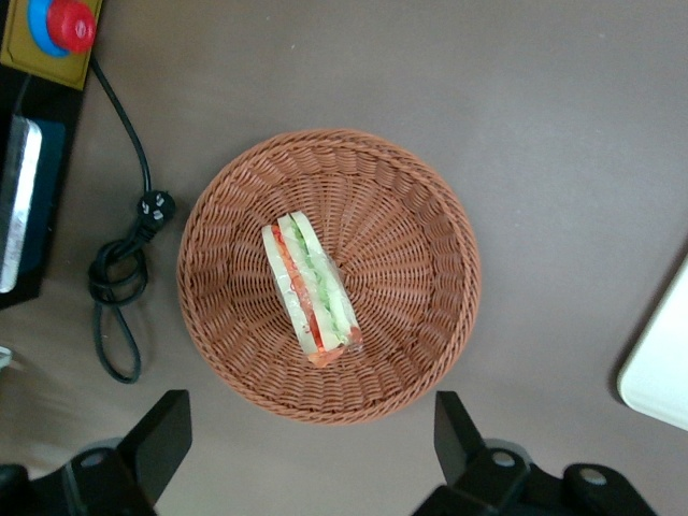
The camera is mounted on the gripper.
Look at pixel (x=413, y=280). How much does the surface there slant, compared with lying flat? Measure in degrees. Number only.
5
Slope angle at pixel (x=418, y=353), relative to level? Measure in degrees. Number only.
62
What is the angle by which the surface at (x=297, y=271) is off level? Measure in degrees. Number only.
42
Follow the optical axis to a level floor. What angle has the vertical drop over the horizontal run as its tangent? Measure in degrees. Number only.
79
